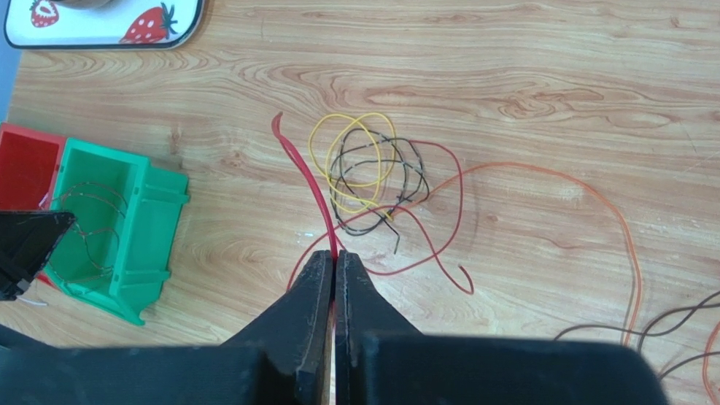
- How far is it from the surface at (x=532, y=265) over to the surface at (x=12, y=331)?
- 65.3 centimetres
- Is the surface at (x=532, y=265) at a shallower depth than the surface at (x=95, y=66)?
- yes
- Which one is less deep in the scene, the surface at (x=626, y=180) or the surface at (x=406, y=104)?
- the surface at (x=626, y=180)
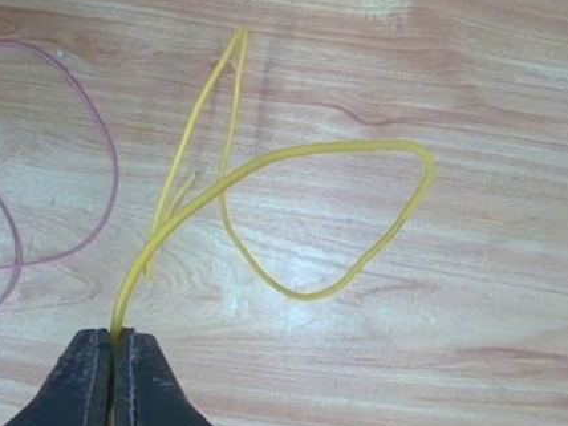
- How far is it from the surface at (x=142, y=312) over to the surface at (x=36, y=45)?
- 11.5 centimetres
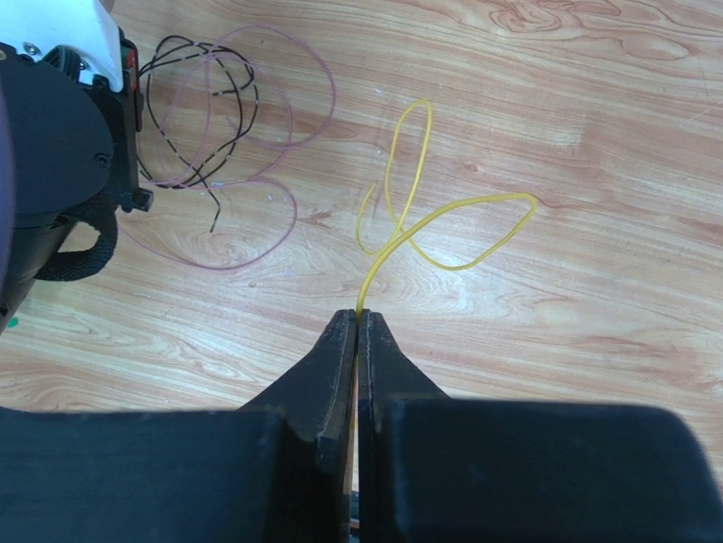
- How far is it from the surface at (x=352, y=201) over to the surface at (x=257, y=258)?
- 8.0 centimetres
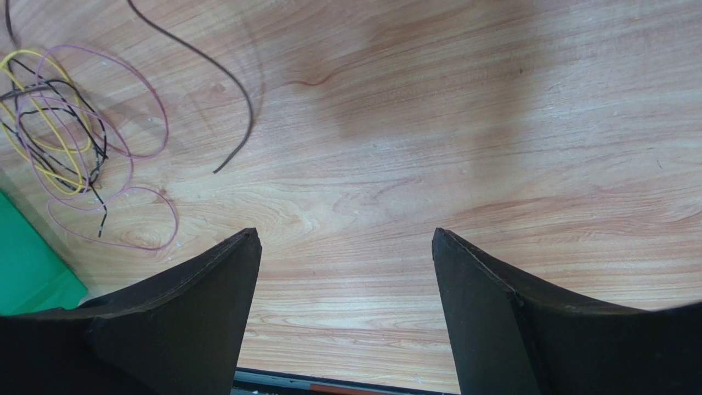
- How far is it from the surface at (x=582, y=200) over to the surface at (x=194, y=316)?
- 16.6 centimetres
